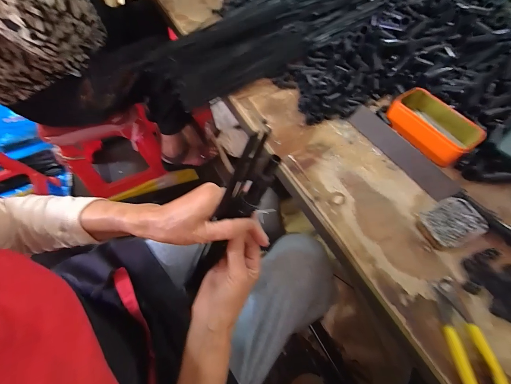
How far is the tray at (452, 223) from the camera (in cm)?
38.2
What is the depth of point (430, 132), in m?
0.432
